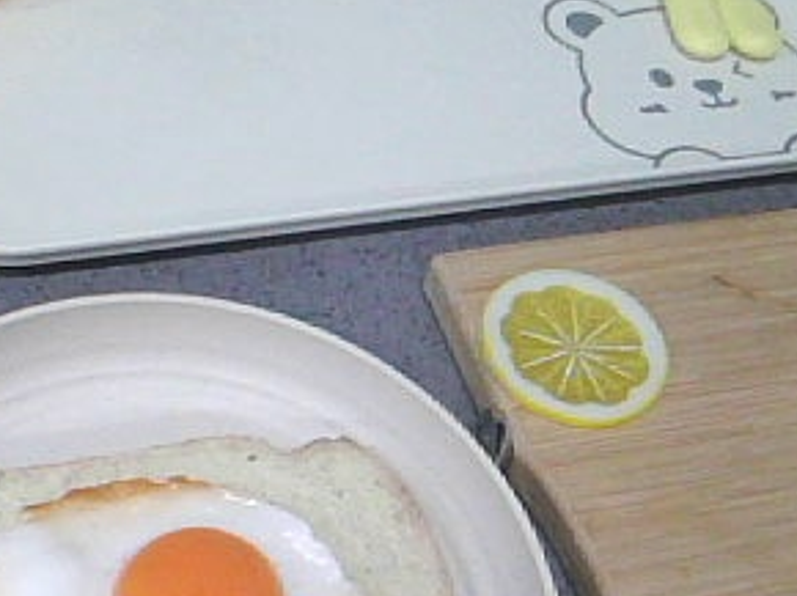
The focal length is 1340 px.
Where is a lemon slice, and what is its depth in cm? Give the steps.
Location: (573, 344)
Opposite edges: (484, 318), (667, 378)
Size in the image = sqrt((667 - 484)^2 + (378 - 318)^2) = 193 px
Real size ≈ 5.8 cm
Distance from the camera = focal length * real size / size in the image = 1340 * 5.8 / 193 = 40.3 cm
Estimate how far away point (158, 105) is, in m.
0.467
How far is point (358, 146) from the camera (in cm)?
47.1
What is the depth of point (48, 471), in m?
0.355
